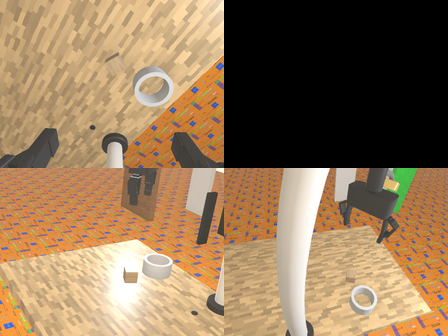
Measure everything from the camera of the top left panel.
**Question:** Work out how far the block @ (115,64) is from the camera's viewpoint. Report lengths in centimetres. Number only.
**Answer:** 34.1

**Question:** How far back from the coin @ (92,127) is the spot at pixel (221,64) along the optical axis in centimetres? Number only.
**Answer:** 54.8

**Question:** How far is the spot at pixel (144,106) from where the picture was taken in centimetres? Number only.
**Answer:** 43.4

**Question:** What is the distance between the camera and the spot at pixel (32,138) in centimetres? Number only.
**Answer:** 50.1

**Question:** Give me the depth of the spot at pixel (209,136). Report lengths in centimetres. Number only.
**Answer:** 129.5

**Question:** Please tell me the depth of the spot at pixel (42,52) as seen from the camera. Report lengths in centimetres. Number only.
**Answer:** 37.5

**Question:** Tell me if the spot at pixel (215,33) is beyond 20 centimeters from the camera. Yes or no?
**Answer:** yes

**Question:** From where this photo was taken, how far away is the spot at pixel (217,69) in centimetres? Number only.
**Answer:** 103.5

